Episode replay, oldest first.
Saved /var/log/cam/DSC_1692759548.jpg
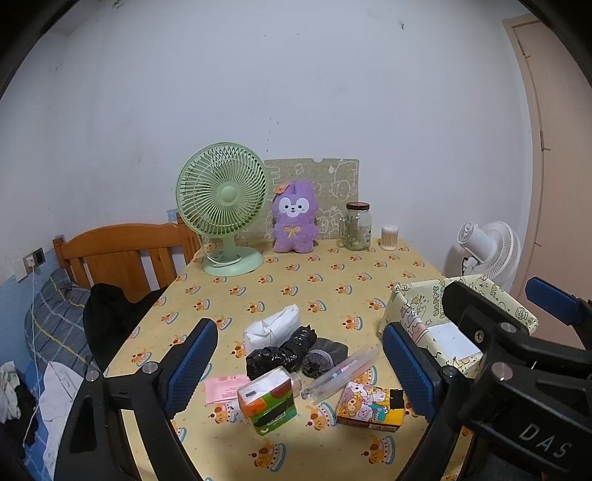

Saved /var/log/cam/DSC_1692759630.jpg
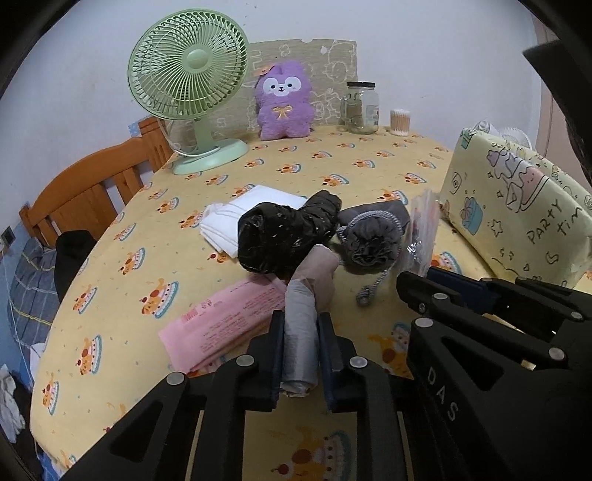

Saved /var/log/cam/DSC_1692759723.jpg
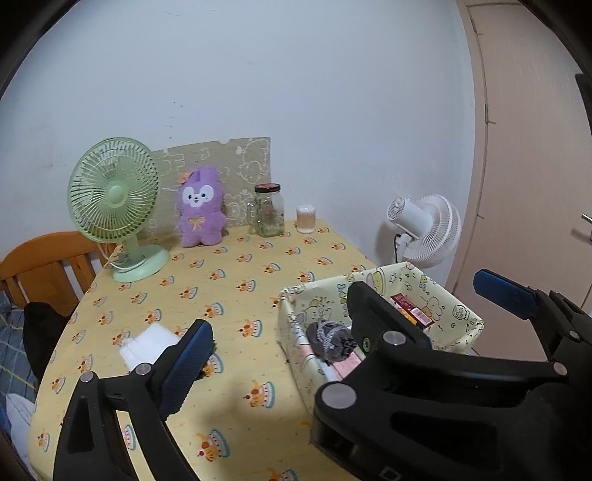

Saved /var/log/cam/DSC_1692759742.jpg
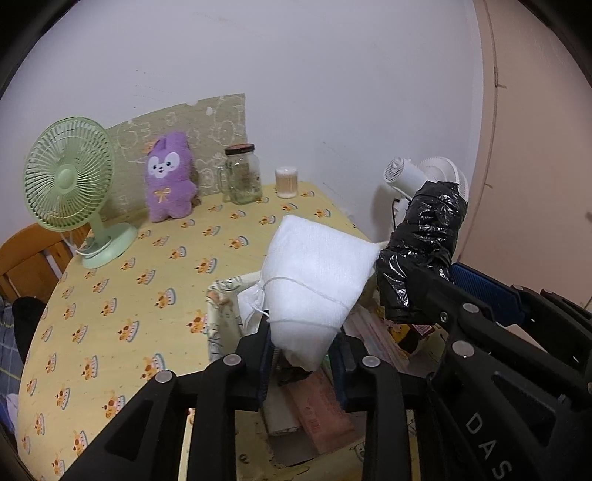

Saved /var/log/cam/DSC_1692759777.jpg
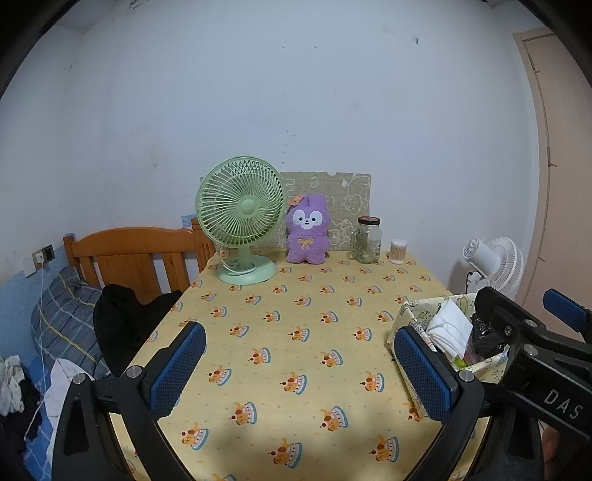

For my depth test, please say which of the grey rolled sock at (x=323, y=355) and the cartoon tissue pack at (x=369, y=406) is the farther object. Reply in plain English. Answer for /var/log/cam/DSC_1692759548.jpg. Ranking the grey rolled sock at (x=323, y=355) and the cartoon tissue pack at (x=369, y=406) by depth, the farther comes out as the grey rolled sock.
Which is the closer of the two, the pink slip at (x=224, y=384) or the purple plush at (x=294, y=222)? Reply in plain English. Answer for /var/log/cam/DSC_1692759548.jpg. Of the pink slip at (x=224, y=384) and the purple plush at (x=294, y=222), nearest the camera position is the pink slip.
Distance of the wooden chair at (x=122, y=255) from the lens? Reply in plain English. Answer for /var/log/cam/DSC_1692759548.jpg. The camera sees the wooden chair at (x=122, y=255) at a depth of 73.9 cm.
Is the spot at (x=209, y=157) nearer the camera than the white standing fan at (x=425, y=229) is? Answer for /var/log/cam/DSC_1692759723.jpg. yes
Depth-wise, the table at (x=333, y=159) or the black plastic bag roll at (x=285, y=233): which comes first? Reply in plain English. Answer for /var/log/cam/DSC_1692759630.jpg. When the table at (x=333, y=159) and the black plastic bag roll at (x=285, y=233) are compared by distance to the camera, the closer is the black plastic bag roll.
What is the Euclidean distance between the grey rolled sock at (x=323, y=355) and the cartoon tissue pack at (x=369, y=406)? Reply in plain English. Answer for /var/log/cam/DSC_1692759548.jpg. The direct distance between the grey rolled sock at (x=323, y=355) and the cartoon tissue pack at (x=369, y=406) works out to 8.9 cm.
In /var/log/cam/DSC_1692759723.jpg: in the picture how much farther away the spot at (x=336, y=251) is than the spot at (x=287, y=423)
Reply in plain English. Measured from the camera, the spot at (x=336, y=251) sits behind the spot at (x=287, y=423) by 35.1 cm.
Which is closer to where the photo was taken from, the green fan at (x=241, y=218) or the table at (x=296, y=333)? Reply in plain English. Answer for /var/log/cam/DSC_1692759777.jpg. Between the green fan at (x=241, y=218) and the table at (x=296, y=333), the one more in the foreground is the table.
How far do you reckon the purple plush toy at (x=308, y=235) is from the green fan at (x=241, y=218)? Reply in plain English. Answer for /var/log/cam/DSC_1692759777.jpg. The direct distance between the purple plush toy at (x=308, y=235) and the green fan at (x=241, y=218) works out to 25.3 cm.
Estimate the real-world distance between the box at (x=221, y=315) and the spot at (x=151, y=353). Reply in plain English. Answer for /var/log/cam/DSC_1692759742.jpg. The direct distance between the box at (x=221, y=315) and the spot at (x=151, y=353) works out to 15.0 cm.
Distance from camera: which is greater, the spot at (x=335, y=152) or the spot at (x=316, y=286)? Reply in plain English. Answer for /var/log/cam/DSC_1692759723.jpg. Of the spot at (x=335, y=152) and the spot at (x=316, y=286), the one farther from the camera is the spot at (x=335, y=152).
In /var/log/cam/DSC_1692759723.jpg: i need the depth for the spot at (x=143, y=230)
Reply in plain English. The distance between the lens and the spot at (x=143, y=230) is 60.5 cm.
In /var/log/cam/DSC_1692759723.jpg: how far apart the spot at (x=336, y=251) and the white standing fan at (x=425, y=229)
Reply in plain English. The distance of the spot at (x=336, y=251) from the white standing fan at (x=425, y=229) is about 39.8 cm.
